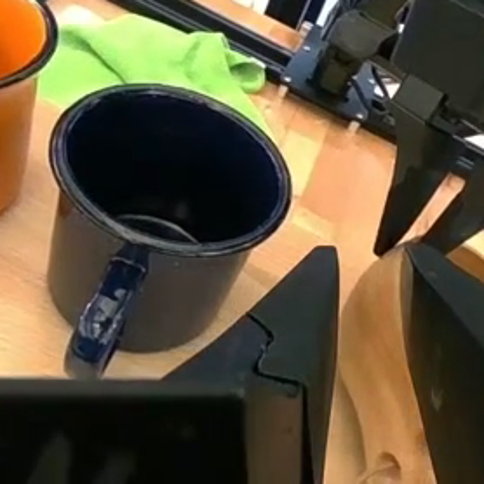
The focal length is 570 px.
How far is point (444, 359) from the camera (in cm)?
7.8
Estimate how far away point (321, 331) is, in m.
0.071
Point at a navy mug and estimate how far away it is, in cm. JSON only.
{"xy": [171, 176], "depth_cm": 30.5}
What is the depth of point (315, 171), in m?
0.666
